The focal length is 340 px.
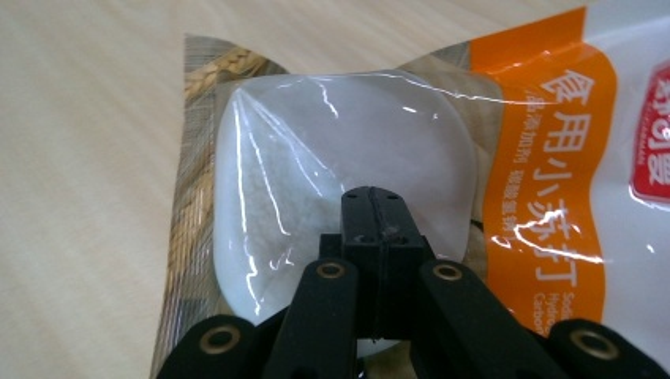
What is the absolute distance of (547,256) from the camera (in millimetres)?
108

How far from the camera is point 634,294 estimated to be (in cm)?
10.1

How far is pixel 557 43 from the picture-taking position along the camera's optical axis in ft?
0.475

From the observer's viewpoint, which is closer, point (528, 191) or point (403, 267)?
point (403, 267)

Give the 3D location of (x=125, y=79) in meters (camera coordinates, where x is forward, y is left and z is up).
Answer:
(0.149, 0.091, 0.048)

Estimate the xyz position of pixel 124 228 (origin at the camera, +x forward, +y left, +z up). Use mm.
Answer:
(128, 79, -14)

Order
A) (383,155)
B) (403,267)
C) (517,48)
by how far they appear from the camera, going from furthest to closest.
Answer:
1. (517,48)
2. (383,155)
3. (403,267)

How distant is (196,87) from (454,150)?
11.0 centimetres

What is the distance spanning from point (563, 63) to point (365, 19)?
8.8cm

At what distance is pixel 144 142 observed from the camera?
0.139 m

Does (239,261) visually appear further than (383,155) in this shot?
No

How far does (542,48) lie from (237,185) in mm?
139

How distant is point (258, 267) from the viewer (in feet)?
0.326

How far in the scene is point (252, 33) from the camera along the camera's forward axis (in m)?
0.159

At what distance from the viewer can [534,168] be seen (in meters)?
0.120

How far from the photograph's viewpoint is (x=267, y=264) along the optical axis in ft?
0.329

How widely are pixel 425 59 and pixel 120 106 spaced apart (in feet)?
0.441
